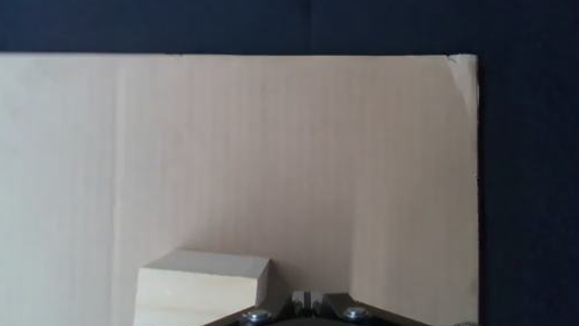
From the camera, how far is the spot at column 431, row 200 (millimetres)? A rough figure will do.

around 315 millimeters

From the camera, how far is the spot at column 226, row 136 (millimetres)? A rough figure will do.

around 325 millimeters

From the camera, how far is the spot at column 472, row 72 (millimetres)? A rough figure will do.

around 317 millimeters

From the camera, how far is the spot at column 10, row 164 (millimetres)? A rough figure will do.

around 334 millimeters

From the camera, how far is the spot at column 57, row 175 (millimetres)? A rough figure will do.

around 332 millimeters

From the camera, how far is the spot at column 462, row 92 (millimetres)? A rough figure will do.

around 317 millimeters

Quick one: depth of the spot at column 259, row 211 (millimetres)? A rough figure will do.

around 322 millimeters

